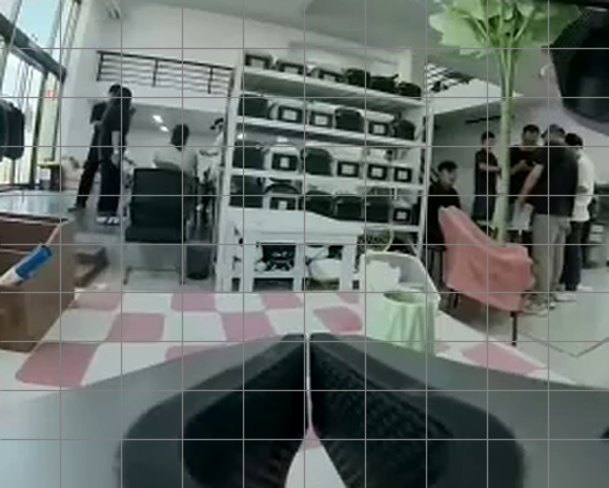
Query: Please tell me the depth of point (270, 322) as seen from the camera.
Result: around 0.45 meters
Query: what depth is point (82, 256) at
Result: around 2.49 meters
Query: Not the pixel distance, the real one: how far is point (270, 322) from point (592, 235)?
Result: around 5.93 meters
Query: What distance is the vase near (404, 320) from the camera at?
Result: around 0.20 meters
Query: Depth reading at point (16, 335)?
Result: around 0.27 meters
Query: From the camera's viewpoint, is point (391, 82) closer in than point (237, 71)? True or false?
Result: false
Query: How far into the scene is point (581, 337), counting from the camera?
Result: around 2.04 meters
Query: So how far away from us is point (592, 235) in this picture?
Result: around 4.25 meters
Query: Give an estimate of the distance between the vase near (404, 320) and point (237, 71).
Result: around 2.67 meters
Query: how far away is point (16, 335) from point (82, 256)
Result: around 2.72 meters
